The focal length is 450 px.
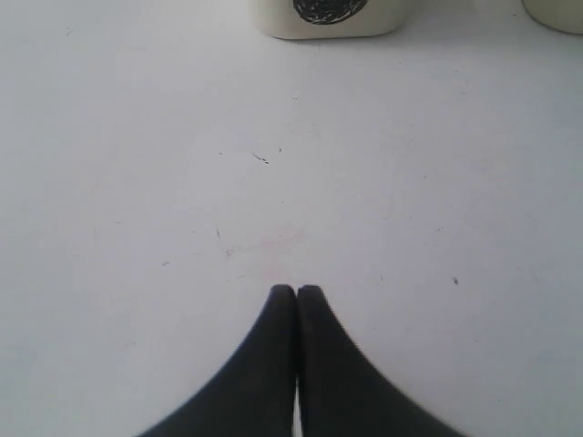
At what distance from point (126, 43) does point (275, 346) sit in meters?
0.409

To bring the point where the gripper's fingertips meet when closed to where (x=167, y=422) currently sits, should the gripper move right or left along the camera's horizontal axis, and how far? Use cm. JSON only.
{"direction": "left", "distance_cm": 1.8}

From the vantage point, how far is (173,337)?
0.224 m

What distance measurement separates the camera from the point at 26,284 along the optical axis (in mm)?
244

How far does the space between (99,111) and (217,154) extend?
10.8 cm

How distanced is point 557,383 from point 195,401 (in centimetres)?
20.7

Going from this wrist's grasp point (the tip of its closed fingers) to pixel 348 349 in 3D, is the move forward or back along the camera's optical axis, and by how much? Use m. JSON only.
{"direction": "back", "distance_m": 0.035}

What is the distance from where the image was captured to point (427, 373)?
0.213 m

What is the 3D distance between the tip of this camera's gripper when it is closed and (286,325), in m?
0.027

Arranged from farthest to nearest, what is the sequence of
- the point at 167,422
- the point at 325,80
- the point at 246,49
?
1. the point at 246,49
2. the point at 325,80
3. the point at 167,422

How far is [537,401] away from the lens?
8.07 inches

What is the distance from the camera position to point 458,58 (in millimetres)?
412

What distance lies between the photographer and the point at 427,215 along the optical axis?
28.1 centimetres

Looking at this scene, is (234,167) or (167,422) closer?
(167,422)

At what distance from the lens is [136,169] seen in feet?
1.006

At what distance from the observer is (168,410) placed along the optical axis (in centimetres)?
20.1

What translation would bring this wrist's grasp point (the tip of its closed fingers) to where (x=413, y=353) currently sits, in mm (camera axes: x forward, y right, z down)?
(100, 58, 44)

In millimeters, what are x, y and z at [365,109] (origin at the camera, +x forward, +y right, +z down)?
(357, 60, -71)

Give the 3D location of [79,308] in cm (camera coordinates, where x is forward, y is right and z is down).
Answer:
(23.5, -10.9, 5.7)

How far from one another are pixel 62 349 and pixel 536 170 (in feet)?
1.011

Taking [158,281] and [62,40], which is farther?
[62,40]

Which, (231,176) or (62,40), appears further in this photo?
(62,40)

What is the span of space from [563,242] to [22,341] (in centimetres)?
30.0

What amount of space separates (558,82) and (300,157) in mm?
244

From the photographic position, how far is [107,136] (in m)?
0.331

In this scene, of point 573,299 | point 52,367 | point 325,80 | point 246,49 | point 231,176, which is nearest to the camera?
point 52,367

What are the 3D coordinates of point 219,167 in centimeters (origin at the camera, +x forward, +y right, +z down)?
(30.9, -4.8, -2.1)
